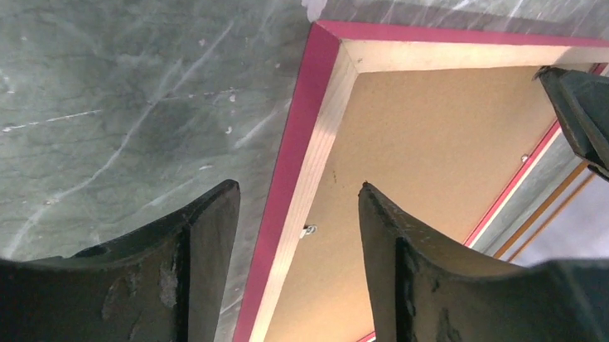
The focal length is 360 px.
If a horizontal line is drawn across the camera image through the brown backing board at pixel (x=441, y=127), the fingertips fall below it.
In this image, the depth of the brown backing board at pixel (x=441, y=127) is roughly 231 millimeters.
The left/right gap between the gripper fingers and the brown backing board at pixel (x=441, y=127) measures 89 millimeters right.
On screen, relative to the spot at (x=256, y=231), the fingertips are higher.
